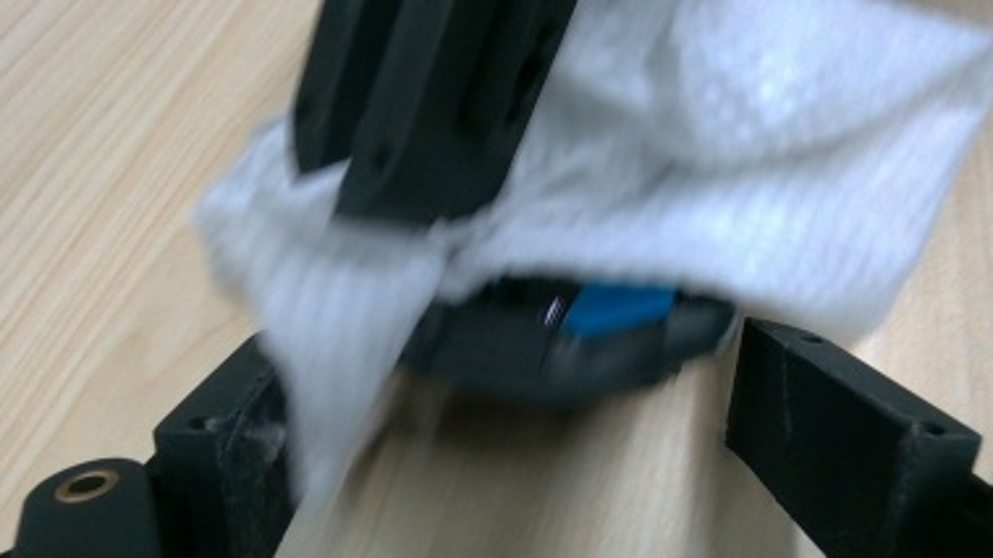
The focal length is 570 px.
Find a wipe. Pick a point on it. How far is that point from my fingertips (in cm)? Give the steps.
Where the fingertips would meet: at (528, 352), depth ≈ 11.4 cm
Wipe: at (750, 132), depth ≈ 8.7 cm
Ahead = object depth - fingertip depth = 8.7 - 11.4 = -2.7 cm
Right of the fingertips ≈ 3.2 cm
Down from the fingertips ≈ -3.5 cm
Total distance = sqrt(ahead^2 + right^2 + down^2) = sqrt((-2.7)^2 + 3.2^2 + (-3.5)^2) = 5.5 cm
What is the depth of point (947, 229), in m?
0.117
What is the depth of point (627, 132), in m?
0.090
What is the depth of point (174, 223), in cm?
14.3
